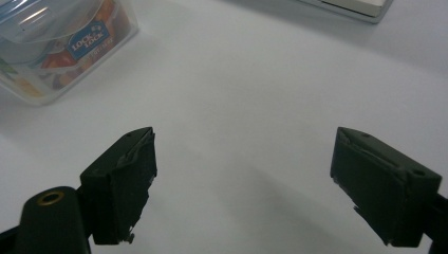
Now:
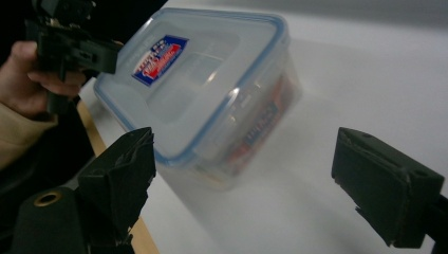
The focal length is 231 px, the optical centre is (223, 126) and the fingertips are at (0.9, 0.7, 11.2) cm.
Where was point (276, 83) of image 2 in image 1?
[105, 1]
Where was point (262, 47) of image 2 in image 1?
out of view
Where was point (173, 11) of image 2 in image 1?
out of view
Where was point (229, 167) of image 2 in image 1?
[49, 76]
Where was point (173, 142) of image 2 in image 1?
out of view
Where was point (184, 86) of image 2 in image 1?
out of view
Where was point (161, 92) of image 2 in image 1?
out of view
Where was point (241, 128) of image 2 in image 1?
[60, 29]
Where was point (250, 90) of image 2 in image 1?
out of view
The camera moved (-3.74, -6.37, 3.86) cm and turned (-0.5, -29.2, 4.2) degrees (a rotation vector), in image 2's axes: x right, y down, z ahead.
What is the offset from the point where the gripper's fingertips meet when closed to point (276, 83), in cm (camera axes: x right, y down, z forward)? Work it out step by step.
In image 1: (105, 1)
Lens distortion: small
Without the rotation = (105, 1) rotated by (0.5, 29.2, -4.2) degrees = (224, 17)
Parallax in y = 17 - 83 = -66 px
Pixels from centre = 17 - 126 = -109 px
Depth = (focal length · move down - pixels from centre · move ahead) / parallax = (231 · (-6.37) - (-109) · 3.86) / (-66) = (-1471.47 - (-420.74)) / (-66) = -1050.73 / (-66) = 15.9 cm
Right of the camera = (x - centre x) · depth / focal length = (276 - 223) · 15.9 / 231 = 3.6 cm
Down from the camera = (y - centre y) · depth / focal length = (83 - 126) · 15.9 / 231 = -3.0 cm
From the fingertips = (right, down, depth) - fingertips = (3.6, -3.0, 15.9) - (0.9, 0.7, 11.2) = (2.7, -3.7, 4.7) cm
Between the fingers? no
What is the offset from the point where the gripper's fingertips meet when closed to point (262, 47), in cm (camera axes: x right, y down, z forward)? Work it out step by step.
In image 1: out of view, so can't triangulate
Estimated depth ≈ 14.3 cm
Right of the camera = (x - centre x) · depth / focal length = (262 - 223) · 14.3 / 231 = 2.4 cm
Down from the camera = (y - centre y) · depth / focal length = (47 - 126) · 14.3 / 231 = -4.9 cm
From the fingertips = (right, down, depth) - fingertips = (2.4, -4.9, 14.3) - (0.9, 0.7, 11.2) = (1.5, -5.6, 3.1) cm
Between the fingers? no
